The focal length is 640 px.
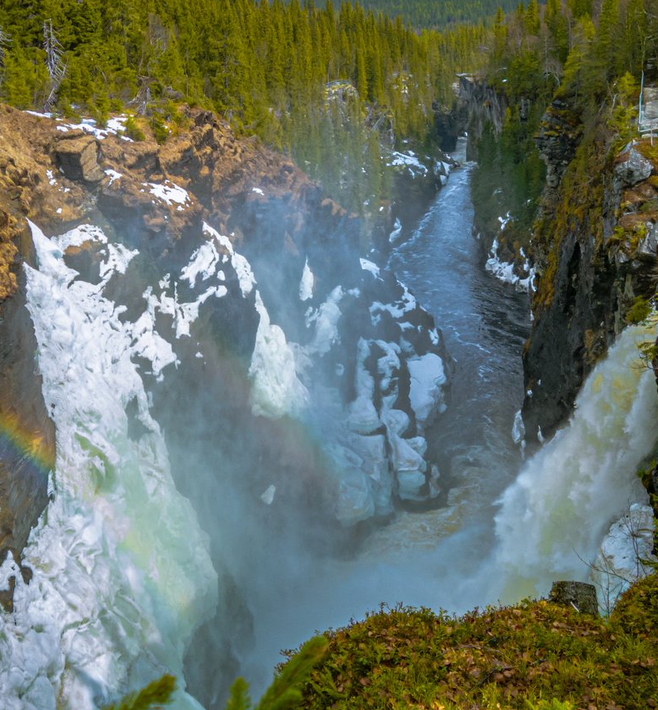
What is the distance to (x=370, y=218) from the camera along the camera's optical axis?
69132mm

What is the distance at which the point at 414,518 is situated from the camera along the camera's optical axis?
3414 cm

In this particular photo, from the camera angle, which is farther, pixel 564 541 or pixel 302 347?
pixel 302 347

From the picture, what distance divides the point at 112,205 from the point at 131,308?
15.6 feet

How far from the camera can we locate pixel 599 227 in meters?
31.4

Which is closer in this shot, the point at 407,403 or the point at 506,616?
the point at 506,616

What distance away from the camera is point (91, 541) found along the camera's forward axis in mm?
19620

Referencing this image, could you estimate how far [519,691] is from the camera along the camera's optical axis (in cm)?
819

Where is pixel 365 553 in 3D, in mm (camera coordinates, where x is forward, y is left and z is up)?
(32031, -1776, -9663)

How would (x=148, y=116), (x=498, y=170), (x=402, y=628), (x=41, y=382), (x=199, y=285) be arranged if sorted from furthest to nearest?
(x=498, y=170)
(x=148, y=116)
(x=199, y=285)
(x=41, y=382)
(x=402, y=628)

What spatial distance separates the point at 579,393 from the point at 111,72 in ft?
106

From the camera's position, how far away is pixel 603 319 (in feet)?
97.7

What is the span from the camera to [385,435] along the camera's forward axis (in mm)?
37467

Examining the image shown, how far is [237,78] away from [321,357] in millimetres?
29533

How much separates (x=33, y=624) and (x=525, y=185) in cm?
5871

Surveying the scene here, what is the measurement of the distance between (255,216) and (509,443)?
20706mm

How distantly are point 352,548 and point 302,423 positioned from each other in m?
6.93

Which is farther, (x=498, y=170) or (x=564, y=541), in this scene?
(x=498, y=170)

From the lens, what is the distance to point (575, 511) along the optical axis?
2357 cm

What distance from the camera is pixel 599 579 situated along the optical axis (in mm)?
17471

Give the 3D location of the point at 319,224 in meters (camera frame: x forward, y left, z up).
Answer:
(48.58, 0.73, 10.17)

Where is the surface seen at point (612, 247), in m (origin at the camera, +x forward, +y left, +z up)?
(28.63, -12.65, 4.86)

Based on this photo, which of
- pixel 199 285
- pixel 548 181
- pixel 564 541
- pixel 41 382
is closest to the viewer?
pixel 41 382
